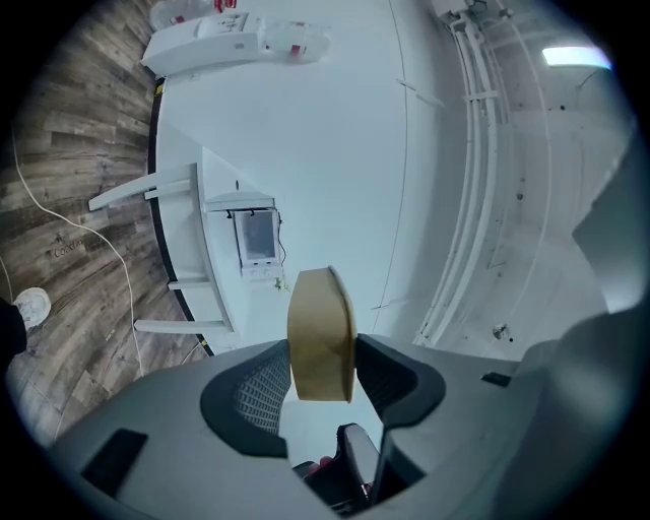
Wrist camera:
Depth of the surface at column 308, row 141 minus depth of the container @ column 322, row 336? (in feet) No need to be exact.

3 ft

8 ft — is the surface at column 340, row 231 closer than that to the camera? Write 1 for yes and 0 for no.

1

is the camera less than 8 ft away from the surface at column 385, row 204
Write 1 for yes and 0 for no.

1

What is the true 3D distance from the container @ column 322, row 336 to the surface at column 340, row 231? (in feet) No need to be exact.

4 ft

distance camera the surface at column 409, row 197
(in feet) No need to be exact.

5 ft

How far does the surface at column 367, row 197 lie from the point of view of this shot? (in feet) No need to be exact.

4 ft

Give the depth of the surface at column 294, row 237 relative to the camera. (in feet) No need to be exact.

4 ft

